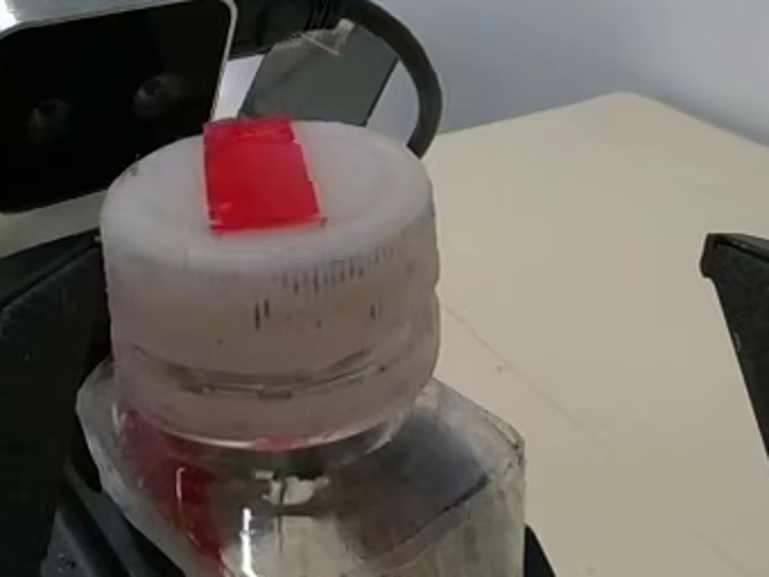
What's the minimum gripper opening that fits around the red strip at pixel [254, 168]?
1.1 cm.
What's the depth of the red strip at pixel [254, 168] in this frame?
9.8 cm.
